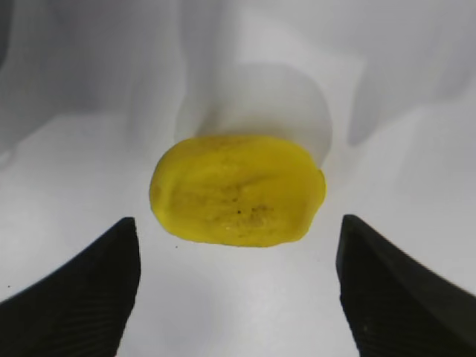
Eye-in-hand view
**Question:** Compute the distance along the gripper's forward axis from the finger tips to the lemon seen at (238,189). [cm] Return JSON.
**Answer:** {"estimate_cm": 1.1}

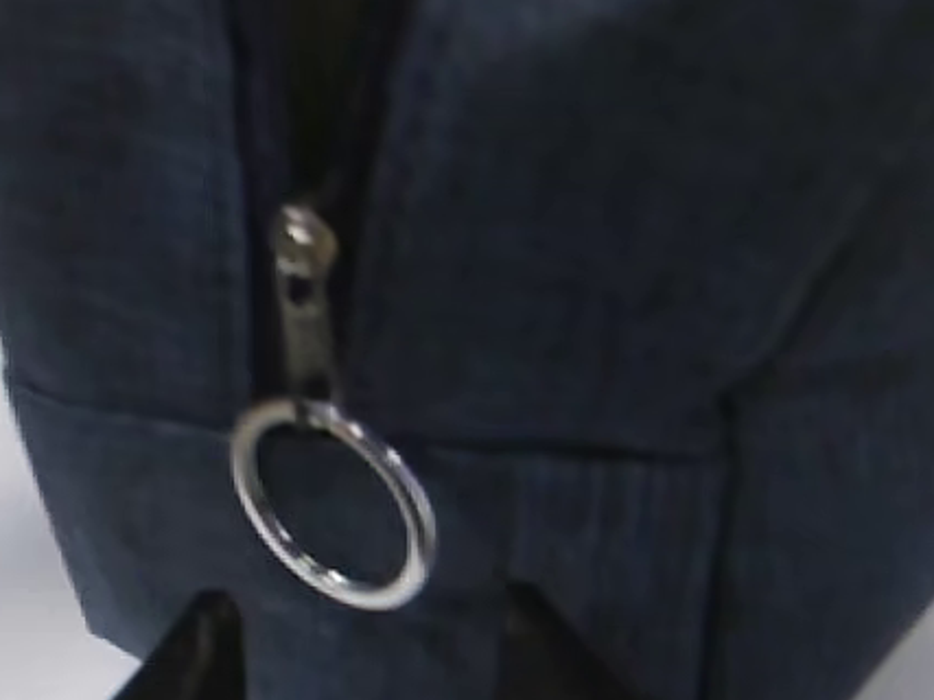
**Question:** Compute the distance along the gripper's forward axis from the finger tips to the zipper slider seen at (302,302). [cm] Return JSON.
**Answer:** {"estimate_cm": 1.5}

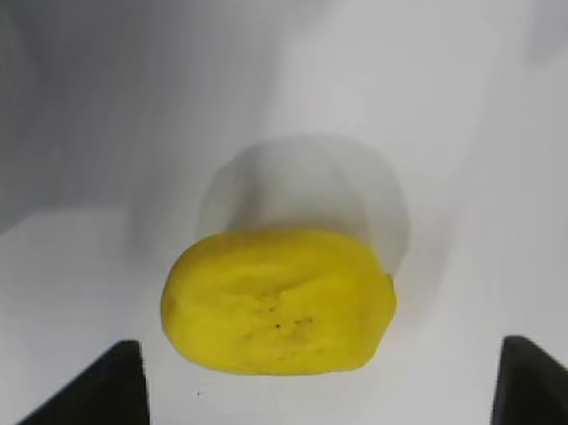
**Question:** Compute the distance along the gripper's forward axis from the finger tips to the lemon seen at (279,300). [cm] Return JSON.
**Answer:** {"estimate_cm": 6.0}

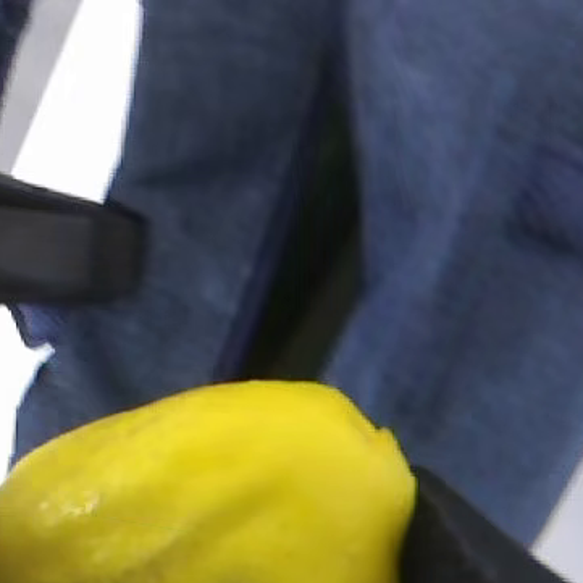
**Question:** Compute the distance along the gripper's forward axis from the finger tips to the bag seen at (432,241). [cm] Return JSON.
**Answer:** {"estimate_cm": 6.8}

